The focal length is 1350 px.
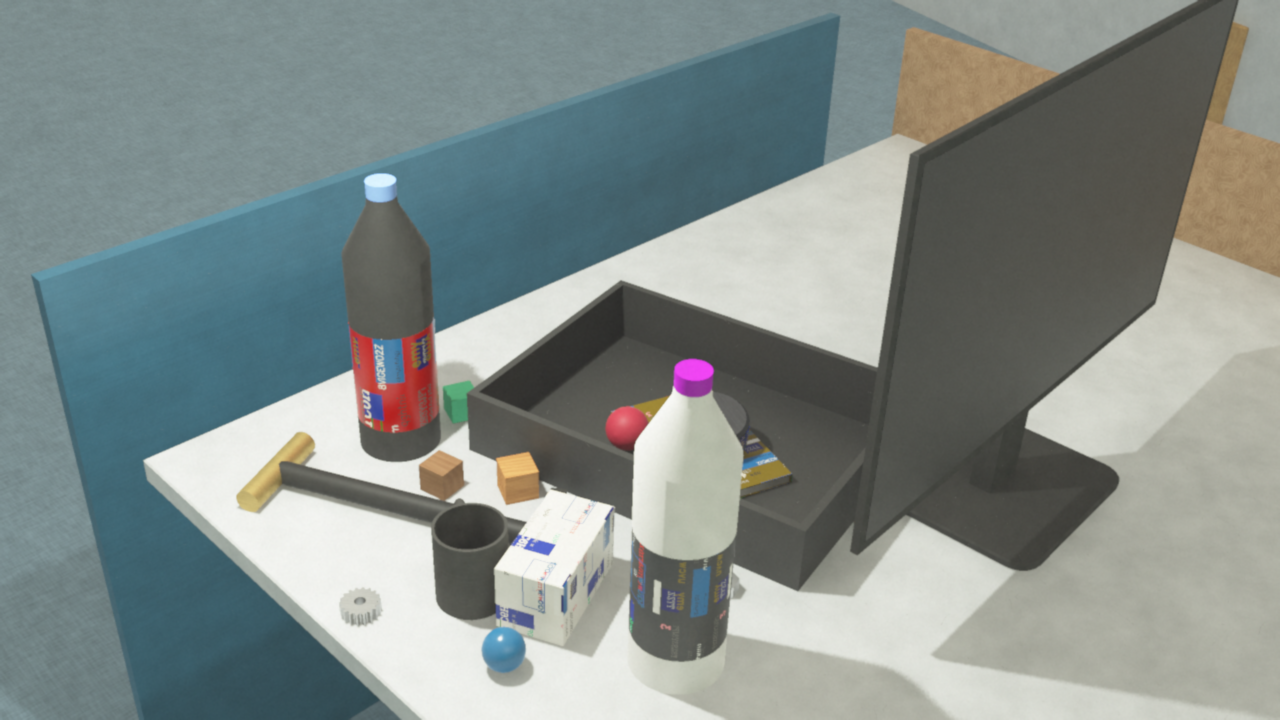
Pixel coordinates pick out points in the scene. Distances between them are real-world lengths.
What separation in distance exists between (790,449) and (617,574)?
279 millimetres

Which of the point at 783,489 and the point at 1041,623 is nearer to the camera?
the point at 1041,623

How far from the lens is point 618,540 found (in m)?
1.355

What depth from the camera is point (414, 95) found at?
4.264m

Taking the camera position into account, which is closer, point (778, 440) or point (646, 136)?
point (778, 440)

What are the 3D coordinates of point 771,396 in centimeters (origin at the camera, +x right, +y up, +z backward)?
(15.3, -4.2, -157.5)

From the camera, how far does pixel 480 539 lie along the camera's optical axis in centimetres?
128.7

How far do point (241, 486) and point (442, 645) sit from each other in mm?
325

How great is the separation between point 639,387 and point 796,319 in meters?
0.263

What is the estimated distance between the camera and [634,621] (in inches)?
46.04

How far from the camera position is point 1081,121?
1188 mm

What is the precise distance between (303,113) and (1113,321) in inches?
123.39

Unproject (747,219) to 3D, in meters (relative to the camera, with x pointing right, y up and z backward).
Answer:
(0.156, 0.204, -1.964)

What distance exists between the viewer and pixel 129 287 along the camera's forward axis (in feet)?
5.004

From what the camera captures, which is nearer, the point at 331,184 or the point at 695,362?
the point at 695,362

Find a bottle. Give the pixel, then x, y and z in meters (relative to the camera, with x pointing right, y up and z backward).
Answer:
[683,538], at (0.035, -0.144, -1.088)

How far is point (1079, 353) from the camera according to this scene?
143.5cm

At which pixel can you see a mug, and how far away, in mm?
(467, 569), 1220 mm

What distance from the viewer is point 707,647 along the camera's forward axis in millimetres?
1163
